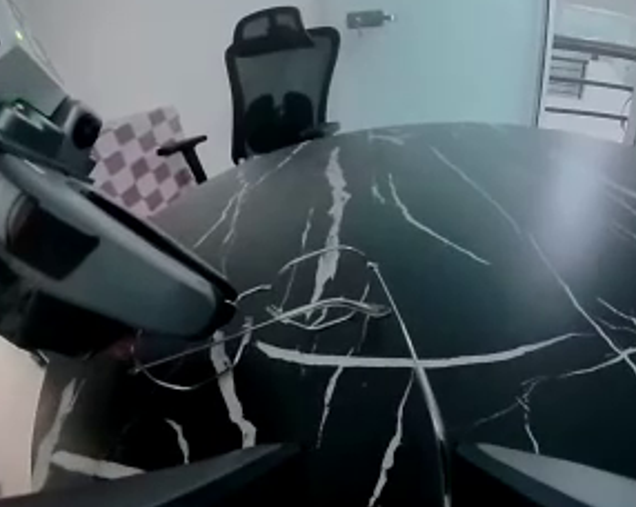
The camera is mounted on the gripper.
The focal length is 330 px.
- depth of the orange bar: orange bar not found
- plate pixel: can't see any plate
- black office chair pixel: (279, 78)
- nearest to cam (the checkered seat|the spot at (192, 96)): the checkered seat
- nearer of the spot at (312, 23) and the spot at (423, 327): the spot at (423, 327)
